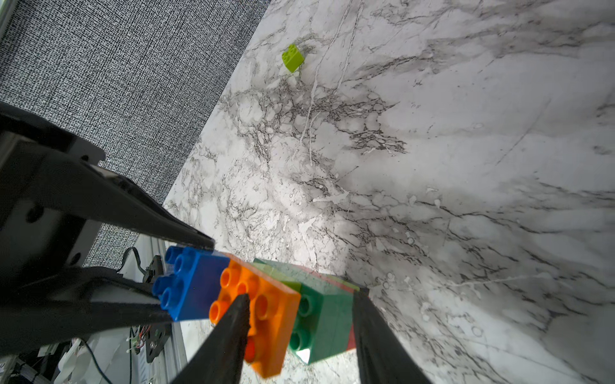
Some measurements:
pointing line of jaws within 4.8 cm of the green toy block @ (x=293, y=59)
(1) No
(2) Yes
(1) No

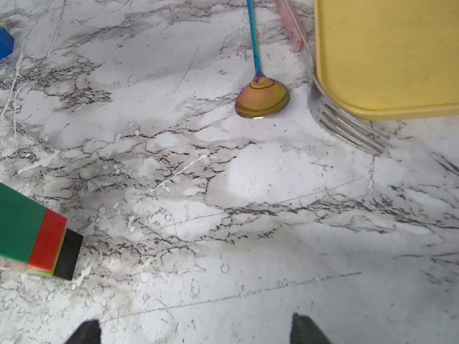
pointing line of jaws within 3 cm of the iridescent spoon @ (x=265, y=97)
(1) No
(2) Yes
(1) No

